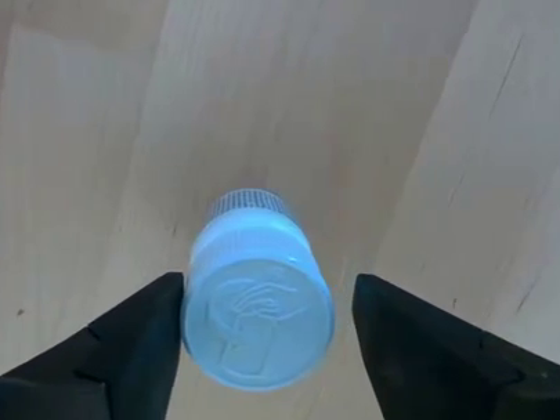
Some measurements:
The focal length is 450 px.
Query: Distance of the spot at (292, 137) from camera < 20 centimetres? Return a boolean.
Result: True
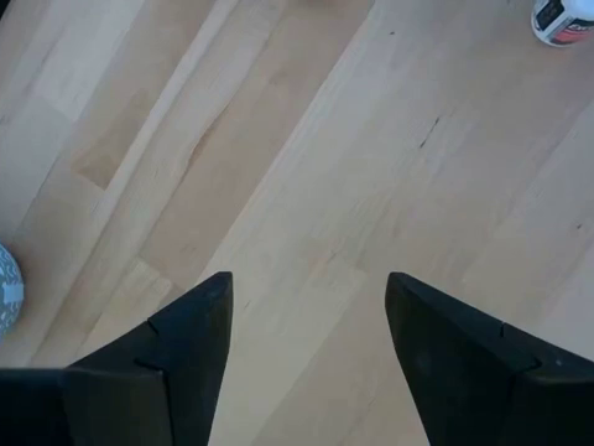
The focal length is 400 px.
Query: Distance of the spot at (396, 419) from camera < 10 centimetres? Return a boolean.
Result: False
